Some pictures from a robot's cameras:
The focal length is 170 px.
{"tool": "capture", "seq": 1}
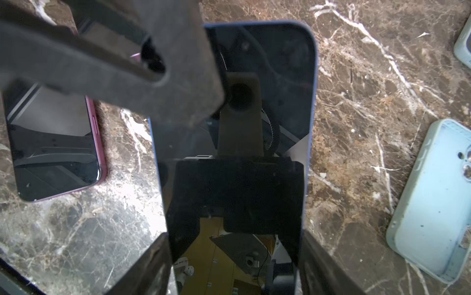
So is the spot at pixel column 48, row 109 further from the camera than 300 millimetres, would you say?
No.

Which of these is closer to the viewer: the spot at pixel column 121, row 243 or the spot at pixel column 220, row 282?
The spot at pixel column 220, row 282.

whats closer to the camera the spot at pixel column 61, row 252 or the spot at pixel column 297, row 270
The spot at pixel column 297, row 270.

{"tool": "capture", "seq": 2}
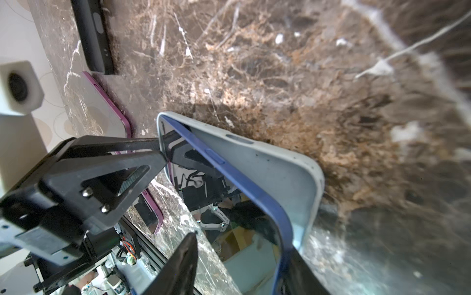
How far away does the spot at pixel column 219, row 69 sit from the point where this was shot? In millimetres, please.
Roughly 112 millimetres.

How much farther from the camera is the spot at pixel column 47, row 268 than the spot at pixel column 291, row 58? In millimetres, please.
Roughly 221 millimetres.

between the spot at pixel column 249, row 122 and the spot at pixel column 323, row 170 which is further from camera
The spot at pixel column 249, row 122.

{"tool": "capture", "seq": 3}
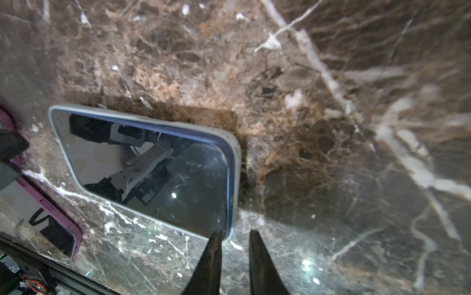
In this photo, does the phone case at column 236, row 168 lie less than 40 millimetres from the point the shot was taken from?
No.

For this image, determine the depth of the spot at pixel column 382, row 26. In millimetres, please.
Roughly 62 millimetres.

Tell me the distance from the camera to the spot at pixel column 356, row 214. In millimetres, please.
Roughly 87 millimetres.

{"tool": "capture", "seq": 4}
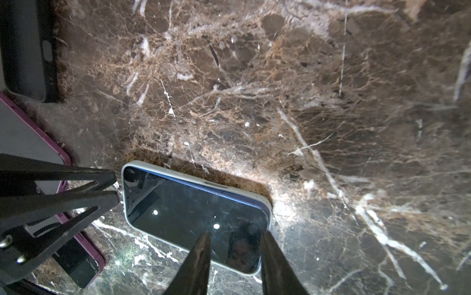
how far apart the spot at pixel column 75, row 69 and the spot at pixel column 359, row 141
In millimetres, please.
Roughly 277 millimetres.

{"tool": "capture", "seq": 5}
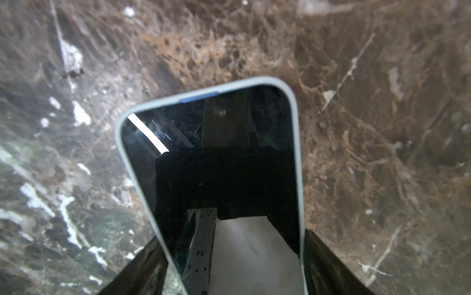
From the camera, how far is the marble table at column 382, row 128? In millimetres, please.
Roughly 83 millimetres.

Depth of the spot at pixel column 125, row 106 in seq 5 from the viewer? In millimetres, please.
Roughly 73 millimetres.

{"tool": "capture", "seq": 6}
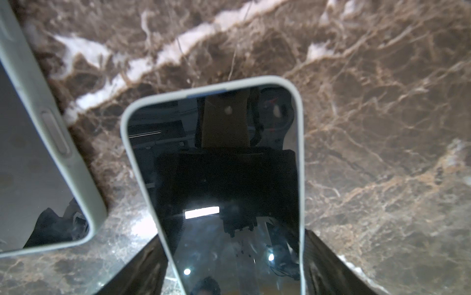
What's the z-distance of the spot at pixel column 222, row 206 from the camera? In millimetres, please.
Roughly 82 millimetres.

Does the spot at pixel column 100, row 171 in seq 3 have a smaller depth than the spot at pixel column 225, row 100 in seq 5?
No.

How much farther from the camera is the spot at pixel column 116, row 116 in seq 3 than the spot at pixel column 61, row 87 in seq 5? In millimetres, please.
29 millimetres.

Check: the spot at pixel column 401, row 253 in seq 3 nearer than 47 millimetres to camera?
No.

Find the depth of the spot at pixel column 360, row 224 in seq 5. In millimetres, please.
Roughly 102 millimetres.

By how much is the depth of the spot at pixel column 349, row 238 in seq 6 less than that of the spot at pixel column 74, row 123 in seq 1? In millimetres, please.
45 millimetres.

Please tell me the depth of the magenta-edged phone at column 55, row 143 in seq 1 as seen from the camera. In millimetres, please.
Roughly 147 millimetres.

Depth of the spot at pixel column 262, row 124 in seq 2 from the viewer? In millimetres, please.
Roughly 104 millimetres.

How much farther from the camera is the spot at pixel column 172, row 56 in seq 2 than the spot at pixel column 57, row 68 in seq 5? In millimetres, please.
71 millimetres.

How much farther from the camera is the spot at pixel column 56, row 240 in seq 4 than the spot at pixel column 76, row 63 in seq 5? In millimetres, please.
63 millimetres.

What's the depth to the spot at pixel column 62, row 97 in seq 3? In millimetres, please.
Roughly 132 millimetres.

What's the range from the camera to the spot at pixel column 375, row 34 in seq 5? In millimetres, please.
Roughly 70 millimetres.

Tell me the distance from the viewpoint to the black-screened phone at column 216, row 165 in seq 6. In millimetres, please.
Roughly 77 millimetres.

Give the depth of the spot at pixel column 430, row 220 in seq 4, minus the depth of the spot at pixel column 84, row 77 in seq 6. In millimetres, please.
46 millimetres.

